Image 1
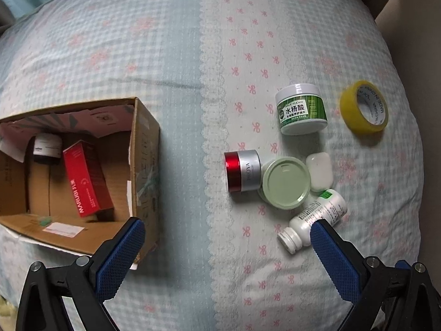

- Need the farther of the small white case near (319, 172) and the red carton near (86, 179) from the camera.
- The small white case.
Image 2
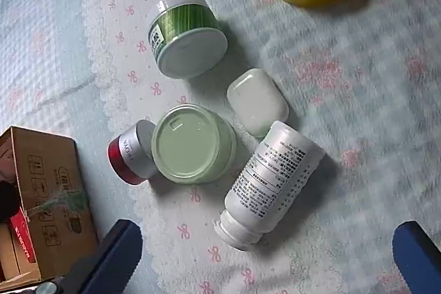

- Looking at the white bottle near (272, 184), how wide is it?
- About 4.7 cm.
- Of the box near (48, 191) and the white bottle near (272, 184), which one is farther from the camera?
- The box.
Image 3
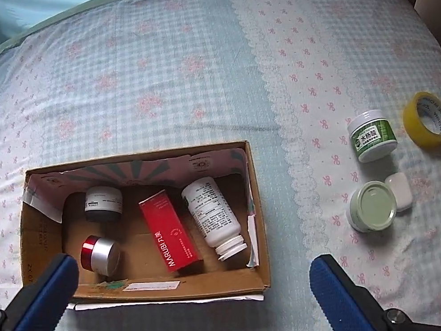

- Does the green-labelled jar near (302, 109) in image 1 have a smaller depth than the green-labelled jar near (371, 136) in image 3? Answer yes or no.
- Yes.
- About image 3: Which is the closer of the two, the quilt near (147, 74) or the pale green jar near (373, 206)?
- The pale green jar.
